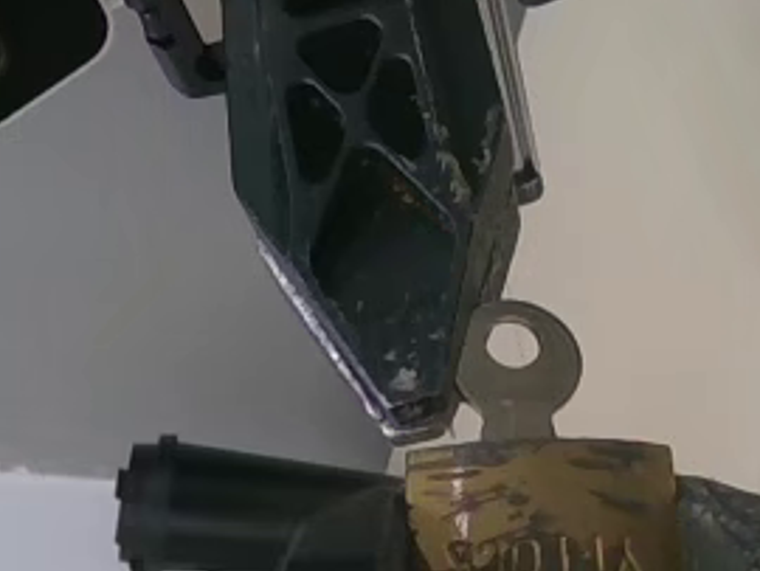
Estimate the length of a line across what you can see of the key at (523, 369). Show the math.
Actual size ≈ 1.1 cm
Endpoints: (460, 369), (581, 369)
Apparent size = 581 - 460 = 121 px
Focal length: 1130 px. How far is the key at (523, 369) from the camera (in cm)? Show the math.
Distance = focal length × actual size / apparent size = 1130 × 1.1 / 121 = 10.3 cm
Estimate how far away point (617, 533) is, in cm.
9.1
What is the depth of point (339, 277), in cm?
11.1
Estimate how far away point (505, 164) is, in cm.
11.4
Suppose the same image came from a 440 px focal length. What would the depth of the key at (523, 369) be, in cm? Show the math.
Distance = focal length × actual size / apparent size = 440 × 1.1 / 121 = 4.0 cm
